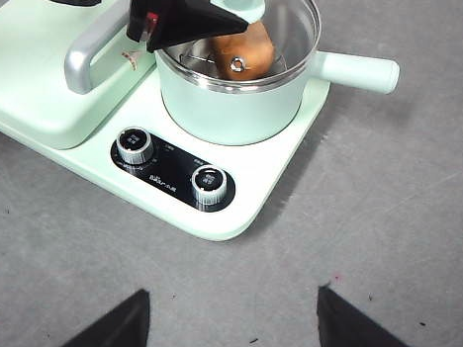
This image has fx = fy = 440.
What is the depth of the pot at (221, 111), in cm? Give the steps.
Real size: about 15.2 cm
Opposite edges: (203, 139), (320, 27)
Size in pixels = sqrt((320 - 203)^2 + (139 - 27)^2) = 162 px
Depth = focal length * real size / size in pixels = 440 * 15.2 / 162 = 41.3 cm
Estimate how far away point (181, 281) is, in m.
0.440
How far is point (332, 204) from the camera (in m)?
0.489
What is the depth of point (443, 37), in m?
0.621
